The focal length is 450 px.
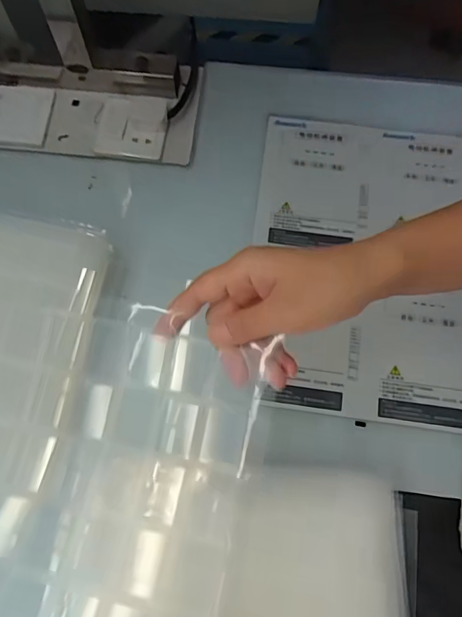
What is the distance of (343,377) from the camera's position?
481 mm

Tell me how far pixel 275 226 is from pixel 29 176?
0.316 m

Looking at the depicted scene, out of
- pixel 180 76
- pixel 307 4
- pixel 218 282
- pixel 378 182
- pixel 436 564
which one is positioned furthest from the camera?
pixel 307 4

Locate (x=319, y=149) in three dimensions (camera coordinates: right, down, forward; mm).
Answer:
(110, -196, 579)

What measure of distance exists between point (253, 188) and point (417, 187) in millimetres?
203

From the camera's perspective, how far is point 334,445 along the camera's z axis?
0.456 m

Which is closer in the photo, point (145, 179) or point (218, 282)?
point (218, 282)

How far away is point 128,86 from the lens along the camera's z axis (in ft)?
2.067

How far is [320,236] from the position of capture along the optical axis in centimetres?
53.9

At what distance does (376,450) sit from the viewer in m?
0.457

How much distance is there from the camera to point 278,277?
27.9cm

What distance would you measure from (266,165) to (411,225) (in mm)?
313

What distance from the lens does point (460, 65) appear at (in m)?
1.084

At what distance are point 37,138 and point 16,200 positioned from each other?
0.094 metres

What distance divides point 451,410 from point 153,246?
407mm

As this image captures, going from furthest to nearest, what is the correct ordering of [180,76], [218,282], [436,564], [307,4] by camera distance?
[307,4] > [180,76] > [436,564] > [218,282]

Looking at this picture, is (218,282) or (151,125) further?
(151,125)

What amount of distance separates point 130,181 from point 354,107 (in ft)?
1.044

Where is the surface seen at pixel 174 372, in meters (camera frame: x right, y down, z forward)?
(-0.040, 0.045, 0.313)

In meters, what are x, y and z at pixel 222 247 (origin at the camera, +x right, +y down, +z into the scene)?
(-0.012, -0.081, 0.612)

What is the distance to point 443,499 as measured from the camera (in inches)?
17.70

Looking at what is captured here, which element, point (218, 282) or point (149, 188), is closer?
point (218, 282)

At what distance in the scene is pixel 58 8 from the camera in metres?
0.528
